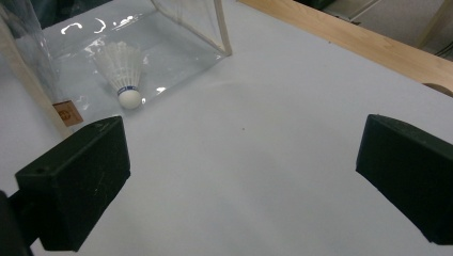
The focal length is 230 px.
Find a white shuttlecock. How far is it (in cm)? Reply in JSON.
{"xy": [119, 59], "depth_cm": 29.9}
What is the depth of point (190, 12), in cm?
42.1
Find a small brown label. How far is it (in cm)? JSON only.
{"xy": [65, 108], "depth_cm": 24.1}
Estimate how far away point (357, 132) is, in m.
0.255
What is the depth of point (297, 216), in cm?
21.0
